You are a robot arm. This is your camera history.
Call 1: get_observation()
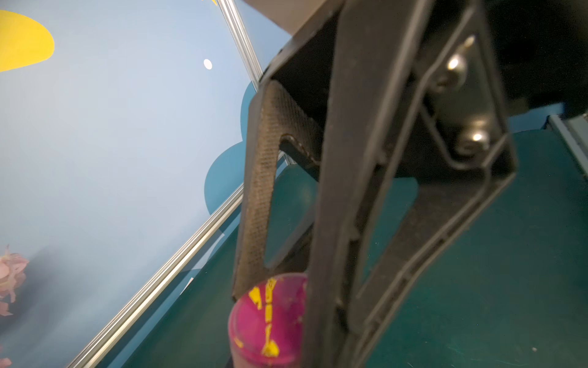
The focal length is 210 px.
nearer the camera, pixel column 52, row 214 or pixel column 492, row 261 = pixel column 492, row 261
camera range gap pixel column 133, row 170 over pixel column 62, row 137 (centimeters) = 8.3
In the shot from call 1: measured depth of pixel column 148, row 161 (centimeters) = 46.1
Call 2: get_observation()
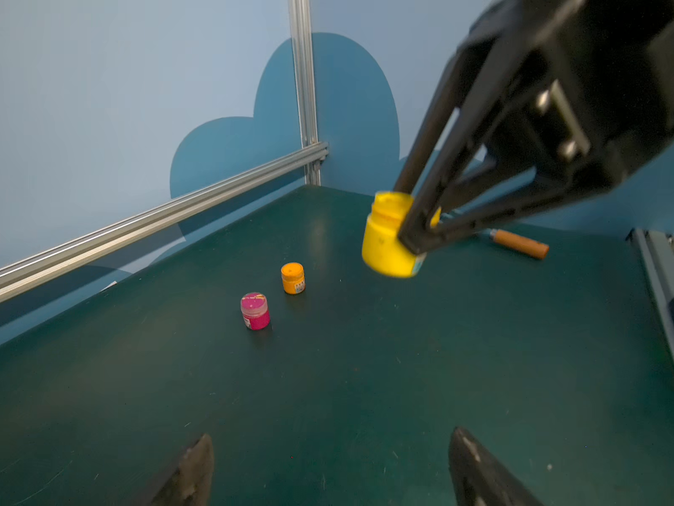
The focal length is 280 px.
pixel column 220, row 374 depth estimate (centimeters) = 30.2
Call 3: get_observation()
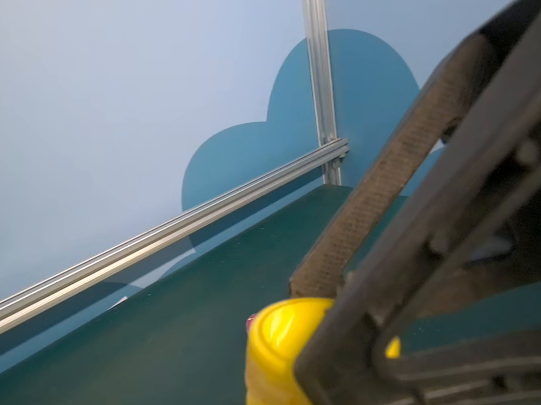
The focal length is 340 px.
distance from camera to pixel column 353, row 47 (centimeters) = 70.9
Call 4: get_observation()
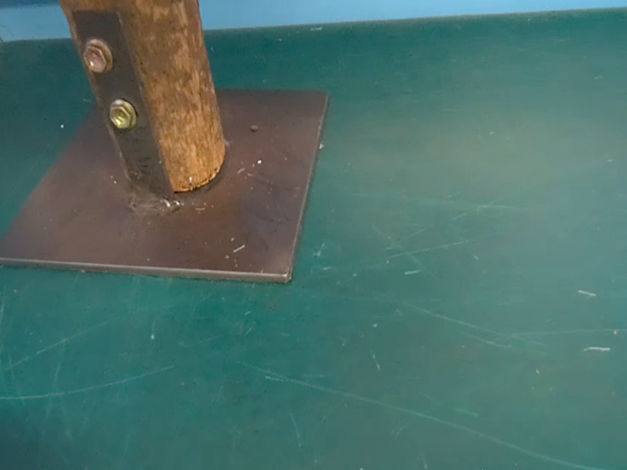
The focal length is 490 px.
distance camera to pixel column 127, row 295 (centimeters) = 21.4
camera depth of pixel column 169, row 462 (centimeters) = 16.0
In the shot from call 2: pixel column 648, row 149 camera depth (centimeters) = 9.8
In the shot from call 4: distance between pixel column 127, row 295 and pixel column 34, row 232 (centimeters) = 6.6
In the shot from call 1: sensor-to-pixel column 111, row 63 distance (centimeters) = 40.3
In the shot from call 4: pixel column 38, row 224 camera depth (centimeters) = 24.6
